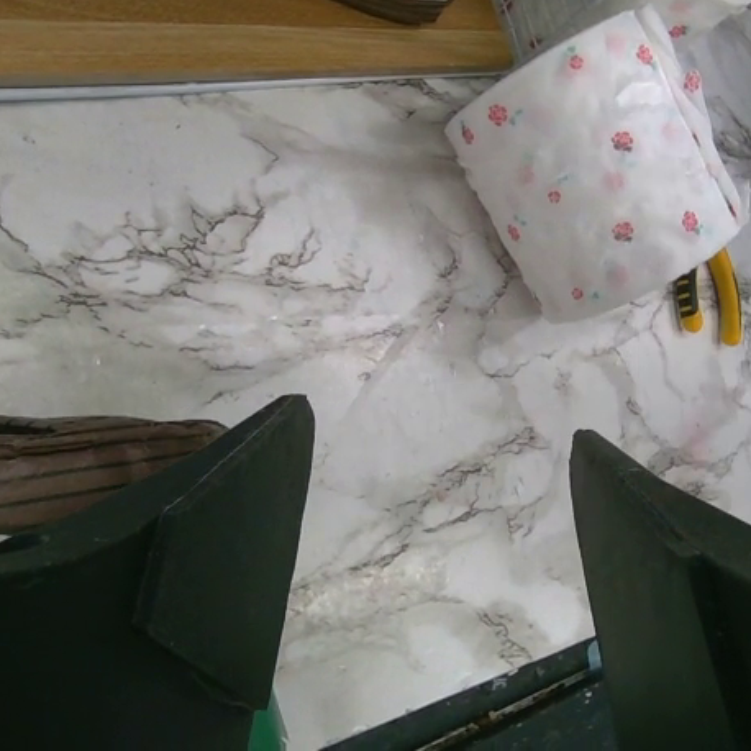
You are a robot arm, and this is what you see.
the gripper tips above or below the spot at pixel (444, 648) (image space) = above
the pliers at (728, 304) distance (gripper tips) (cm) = 38.2
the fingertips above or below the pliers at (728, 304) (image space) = below
